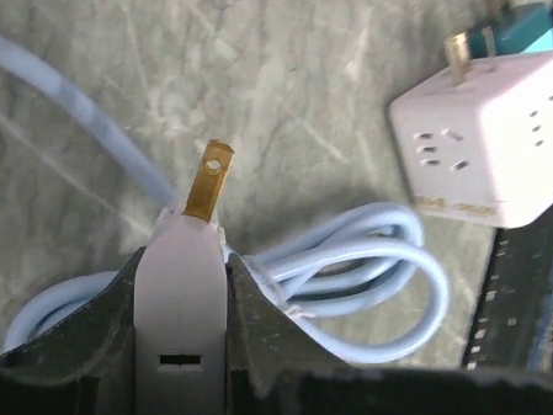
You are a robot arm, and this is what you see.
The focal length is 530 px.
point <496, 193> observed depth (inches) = 9
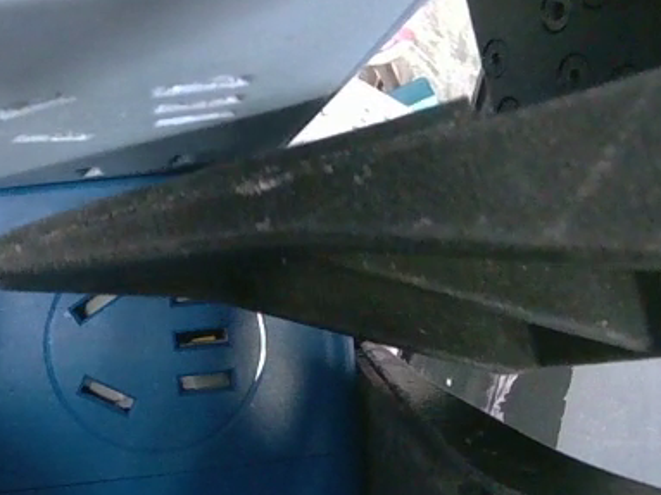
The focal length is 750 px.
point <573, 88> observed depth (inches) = 4
